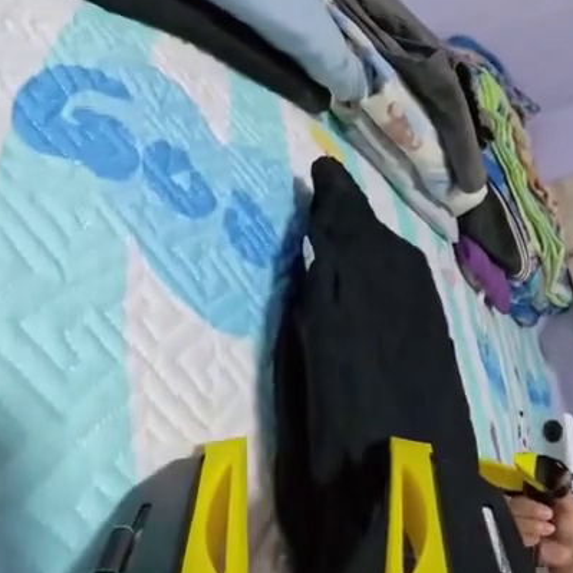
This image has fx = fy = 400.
**Question:** What distance separates point [333, 138] from the camera?
[A] 1578 millimetres
[B] 2525 millimetres
[C] 986 millimetres
[D] 616 millimetres
**Answer:** D

**Question:** Where along the depth axis is point [42, 379], counting from the camera?
[A] 84 millimetres
[B] 350 millimetres
[C] 41 millimetres
[D] 171 millimetres
**Answer:** D

**Question:** Work out how far point [520, 108] is from the camera's viewpoint.
[A] 2070 millimetres
[B] 3809 millimetres
**Answer:** A

**Question:** Distance of point [534, 211] from the lens?
[A] 851 millimetres
[B] 2674 millimetres
[C] 1508 millimetres
**Answer:** C

